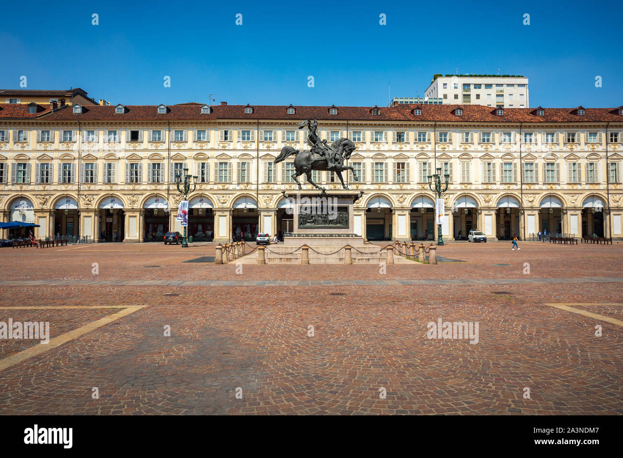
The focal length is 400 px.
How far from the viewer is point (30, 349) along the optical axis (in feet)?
18.0

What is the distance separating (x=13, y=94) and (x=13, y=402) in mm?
79389

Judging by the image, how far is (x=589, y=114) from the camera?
5275cm

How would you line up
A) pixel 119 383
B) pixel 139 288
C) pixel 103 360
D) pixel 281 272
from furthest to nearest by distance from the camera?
pixel 281 272 > pixel 139 288 > pixel 103 360 > pixel 119 383

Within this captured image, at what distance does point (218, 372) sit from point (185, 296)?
5871 mm

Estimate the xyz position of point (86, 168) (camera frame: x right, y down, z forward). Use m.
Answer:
(-28.06, -7.56, 49.59)

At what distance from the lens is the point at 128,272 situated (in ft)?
50.9

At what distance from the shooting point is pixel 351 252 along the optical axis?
63.7 feet

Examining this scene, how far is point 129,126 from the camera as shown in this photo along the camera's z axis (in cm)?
5003

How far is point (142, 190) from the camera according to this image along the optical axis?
49.7 metres

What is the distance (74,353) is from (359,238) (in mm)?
17252

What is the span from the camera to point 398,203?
2014 inches

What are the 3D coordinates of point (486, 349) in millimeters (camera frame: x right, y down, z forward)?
(2429, 1665, 5516)

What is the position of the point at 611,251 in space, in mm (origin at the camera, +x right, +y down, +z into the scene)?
(21055, 1596, 27891)

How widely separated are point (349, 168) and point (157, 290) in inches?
569

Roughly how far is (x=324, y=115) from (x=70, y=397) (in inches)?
2019

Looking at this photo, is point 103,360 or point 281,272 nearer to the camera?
point 103,360

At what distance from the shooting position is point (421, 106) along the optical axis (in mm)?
55469

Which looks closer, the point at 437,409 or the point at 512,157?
the point at 437,409

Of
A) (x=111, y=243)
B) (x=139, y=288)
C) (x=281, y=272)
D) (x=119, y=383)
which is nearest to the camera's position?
(x=119, y=383)
